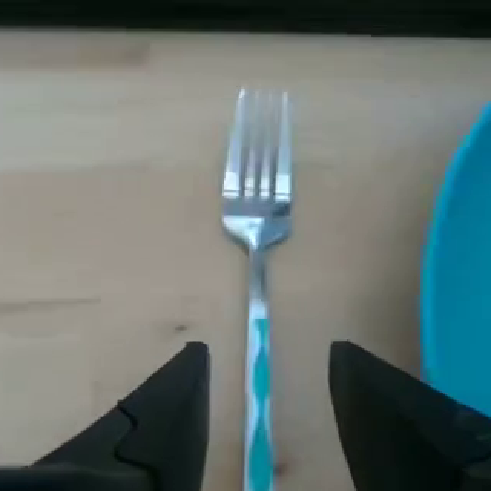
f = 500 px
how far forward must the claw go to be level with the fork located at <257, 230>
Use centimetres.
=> 6.8 cm
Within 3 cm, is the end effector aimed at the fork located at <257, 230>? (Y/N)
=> Y
